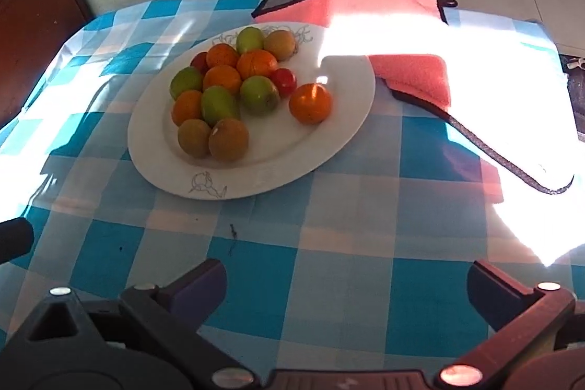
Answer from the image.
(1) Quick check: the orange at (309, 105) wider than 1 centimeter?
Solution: yes
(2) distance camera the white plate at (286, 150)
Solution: 268 millimeters
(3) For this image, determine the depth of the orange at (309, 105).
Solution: 267 millimeters
